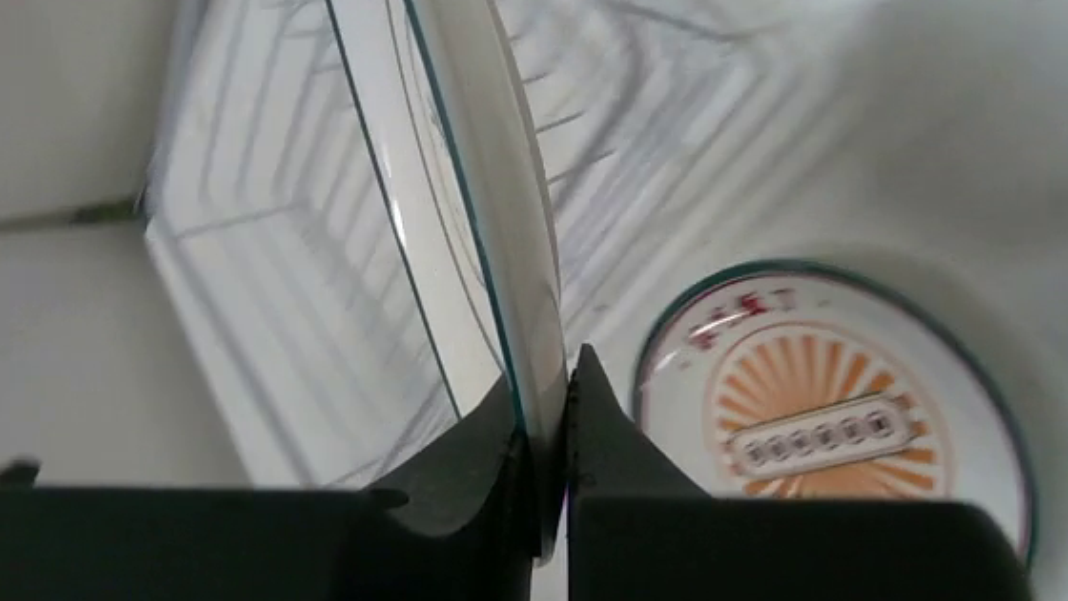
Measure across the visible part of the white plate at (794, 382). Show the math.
Actual span ≈ 18.1 cm
Opposite edges: (640, 353), (1010, 428)
Apparent span = √((1010 - 640)² + (428 - 353)²) = 378 px
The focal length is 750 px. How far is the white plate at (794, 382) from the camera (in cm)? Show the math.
Distance = focal length · actual span / apparent span = 750 · 18.1 / 378 = 35.9 cm
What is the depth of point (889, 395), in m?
0.334
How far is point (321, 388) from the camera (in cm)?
71.1
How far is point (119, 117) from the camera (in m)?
0.814
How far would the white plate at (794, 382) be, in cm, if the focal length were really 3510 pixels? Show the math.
Distance = focal length · actual span / apparent span = 3510 · 18.1 / 378 = 168.1 cm
